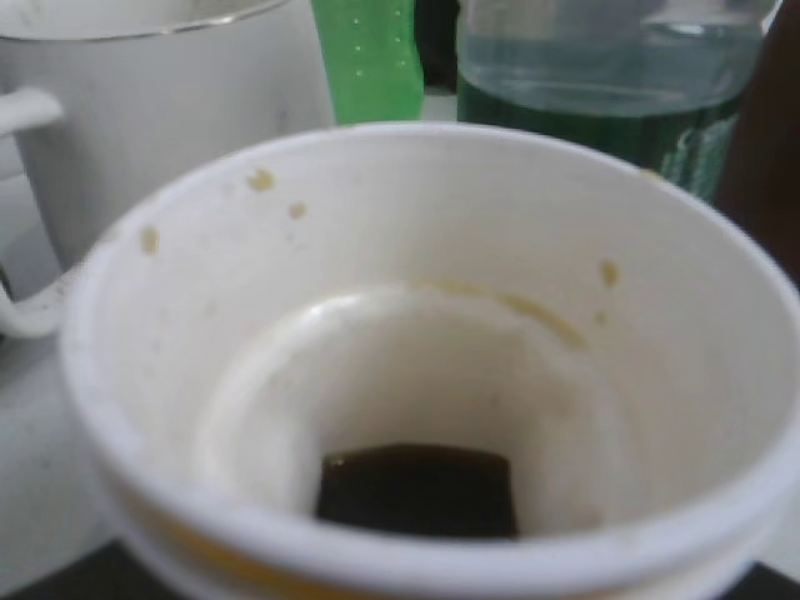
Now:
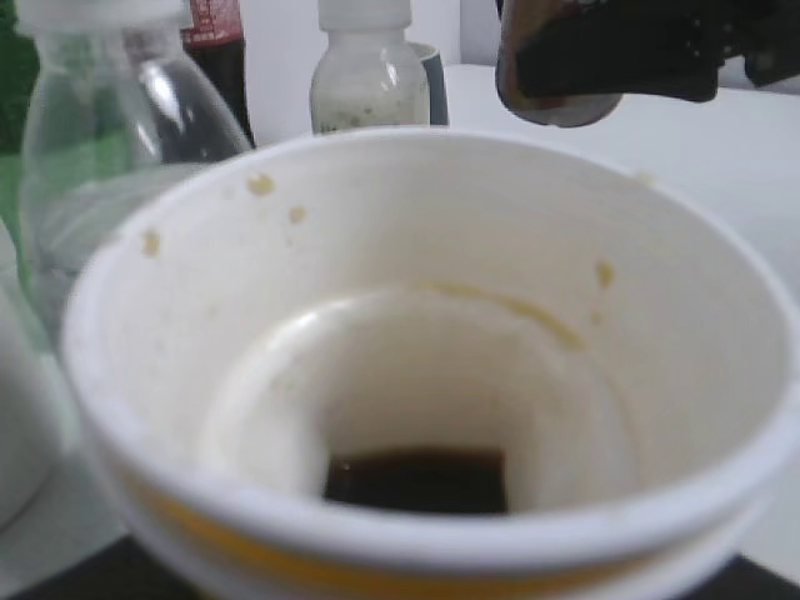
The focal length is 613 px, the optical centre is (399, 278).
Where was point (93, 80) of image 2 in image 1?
out of view
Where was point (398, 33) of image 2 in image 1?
out of view
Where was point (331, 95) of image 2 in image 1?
out of view
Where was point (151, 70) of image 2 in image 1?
out of view
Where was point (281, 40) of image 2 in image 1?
out of view
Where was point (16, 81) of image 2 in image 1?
out of view
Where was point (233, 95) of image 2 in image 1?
out of view
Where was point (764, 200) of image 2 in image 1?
out of view
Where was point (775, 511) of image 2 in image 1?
out of view
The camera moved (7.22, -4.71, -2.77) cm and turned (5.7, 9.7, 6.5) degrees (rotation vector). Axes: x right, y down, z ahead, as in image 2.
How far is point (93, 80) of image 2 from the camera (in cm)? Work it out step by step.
Match in image 1: out of view, so can't triangulate
Depth by eye ≈ 12.7 cm
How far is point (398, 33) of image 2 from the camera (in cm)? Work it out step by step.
Match in image 1: out of view, so can't triangulate
Depth by eye ≈ 26.7 cm
